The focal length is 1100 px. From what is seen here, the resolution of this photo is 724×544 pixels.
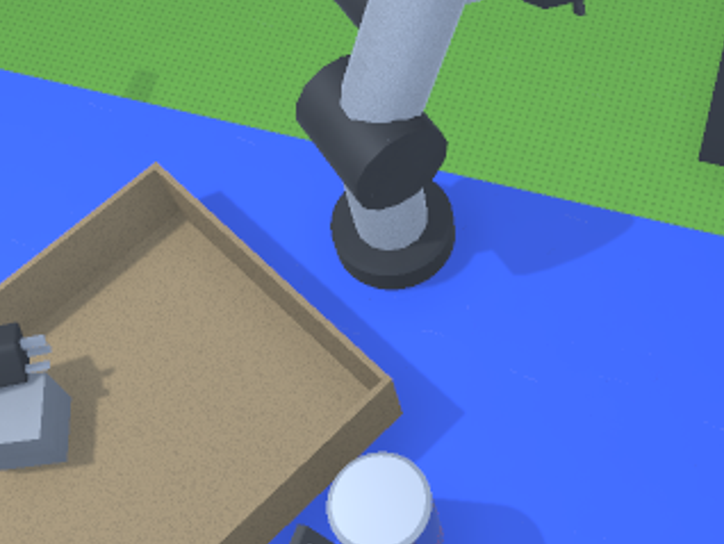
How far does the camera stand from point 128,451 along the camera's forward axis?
36.81 inches

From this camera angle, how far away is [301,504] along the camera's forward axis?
882 millimetres

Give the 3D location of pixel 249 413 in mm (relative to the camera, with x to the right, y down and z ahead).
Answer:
(-93, 118, 935)

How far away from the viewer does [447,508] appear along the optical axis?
87.5 centimetres

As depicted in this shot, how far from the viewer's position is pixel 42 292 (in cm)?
97.9

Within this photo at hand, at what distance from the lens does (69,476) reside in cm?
93.2

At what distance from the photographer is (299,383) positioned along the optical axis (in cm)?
94.1

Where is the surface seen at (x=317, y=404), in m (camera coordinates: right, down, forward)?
(-0.036, 0.110, 0.930)

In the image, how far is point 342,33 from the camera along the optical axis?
6.542 feet

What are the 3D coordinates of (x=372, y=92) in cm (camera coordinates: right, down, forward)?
(0.8, -12.9, 78.8)

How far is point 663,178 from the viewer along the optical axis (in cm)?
175.9

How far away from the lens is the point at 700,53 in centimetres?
186.6
